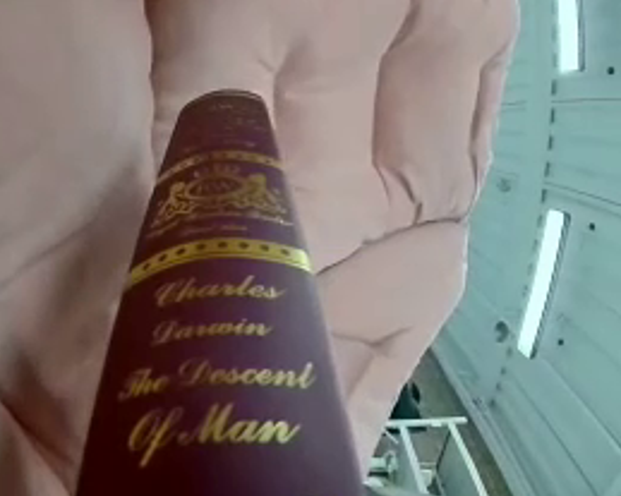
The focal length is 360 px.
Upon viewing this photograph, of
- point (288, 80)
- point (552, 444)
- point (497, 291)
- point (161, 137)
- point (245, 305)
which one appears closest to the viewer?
point (245, 305)

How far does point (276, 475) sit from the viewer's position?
0.076 metres

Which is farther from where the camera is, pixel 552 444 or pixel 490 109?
pixel 552 444

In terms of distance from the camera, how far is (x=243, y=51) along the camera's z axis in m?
0.258

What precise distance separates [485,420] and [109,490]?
440.1 cm

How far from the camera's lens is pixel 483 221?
444.3 centimetres

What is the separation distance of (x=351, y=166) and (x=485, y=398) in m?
4.561

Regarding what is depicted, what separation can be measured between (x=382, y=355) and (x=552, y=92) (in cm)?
368.3

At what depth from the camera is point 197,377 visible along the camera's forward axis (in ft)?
0.291

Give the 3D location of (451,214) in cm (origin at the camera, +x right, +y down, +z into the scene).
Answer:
(22.4, -5.7, 57.8)

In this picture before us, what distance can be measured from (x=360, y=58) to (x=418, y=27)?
8.1 centimetres

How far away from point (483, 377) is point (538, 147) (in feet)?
8.799

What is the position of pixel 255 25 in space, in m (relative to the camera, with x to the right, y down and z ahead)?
(-0.035, -0.165, 0.252)

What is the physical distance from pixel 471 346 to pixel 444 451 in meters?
2.111

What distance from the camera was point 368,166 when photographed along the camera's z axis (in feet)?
1.514

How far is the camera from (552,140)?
10.169ft

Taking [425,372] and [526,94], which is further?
[425,372]

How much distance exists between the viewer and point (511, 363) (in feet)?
11.942

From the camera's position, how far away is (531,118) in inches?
133.50

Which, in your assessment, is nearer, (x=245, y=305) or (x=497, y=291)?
(x=245, y=305)

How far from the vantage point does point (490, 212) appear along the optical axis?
4280 millimetres

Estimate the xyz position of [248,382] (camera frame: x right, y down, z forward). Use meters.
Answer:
(-0.016, 0.036, 0.091)

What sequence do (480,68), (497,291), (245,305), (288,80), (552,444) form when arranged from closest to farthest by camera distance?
(245,305)
(288,80)
(480,68)
(552,444)
(497,291)
